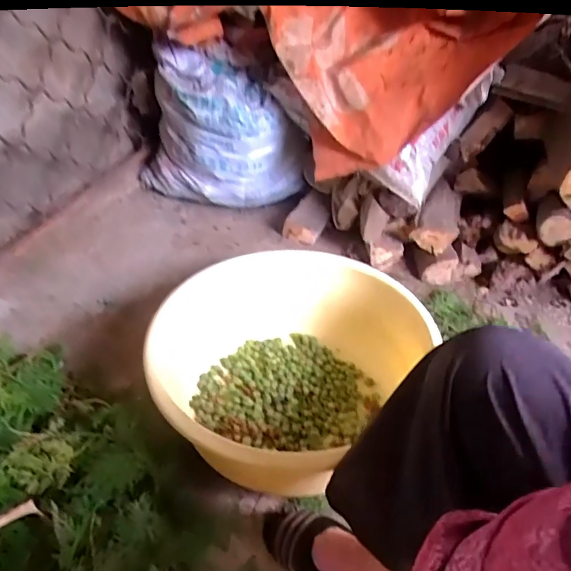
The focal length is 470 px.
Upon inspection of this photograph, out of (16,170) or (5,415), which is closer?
(5,415)

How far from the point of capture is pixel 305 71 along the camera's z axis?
3.466 ft

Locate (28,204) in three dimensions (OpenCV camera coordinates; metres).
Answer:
(-0.589, -0.185, 1.090)

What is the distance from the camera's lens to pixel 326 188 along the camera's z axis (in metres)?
1.274

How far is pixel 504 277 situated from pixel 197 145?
784 millimetres

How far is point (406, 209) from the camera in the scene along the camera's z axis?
105.1 centimetres

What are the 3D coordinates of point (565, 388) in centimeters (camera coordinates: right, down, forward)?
(21.3, 7.9, 36.2)

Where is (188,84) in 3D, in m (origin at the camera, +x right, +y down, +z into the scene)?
(-0.236, -0.489, 1.157)

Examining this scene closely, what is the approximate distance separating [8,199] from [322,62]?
744 mm

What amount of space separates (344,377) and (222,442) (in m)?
0.345

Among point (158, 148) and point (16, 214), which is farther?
point (158, 148)

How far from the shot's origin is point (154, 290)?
1094 mm

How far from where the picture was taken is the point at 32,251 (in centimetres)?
106.1

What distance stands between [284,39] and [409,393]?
2.881ft

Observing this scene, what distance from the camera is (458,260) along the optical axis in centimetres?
105.7

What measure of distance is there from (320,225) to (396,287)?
0.407 metres

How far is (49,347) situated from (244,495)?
44.6 centimetres

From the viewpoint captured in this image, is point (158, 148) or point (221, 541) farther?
point (158, 148)

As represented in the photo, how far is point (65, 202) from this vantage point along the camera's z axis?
117.4 centimetres

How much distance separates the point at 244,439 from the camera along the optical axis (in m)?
0.756

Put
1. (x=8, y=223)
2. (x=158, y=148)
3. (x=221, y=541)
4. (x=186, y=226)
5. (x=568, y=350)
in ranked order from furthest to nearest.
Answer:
(x=158, y=148), (x=186, y=226), (x=8, y=223), (x=568, y=350), (x=221, y=541)

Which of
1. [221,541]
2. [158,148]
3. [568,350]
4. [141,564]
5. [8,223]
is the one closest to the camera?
[141,564]

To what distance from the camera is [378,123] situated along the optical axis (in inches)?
37.13
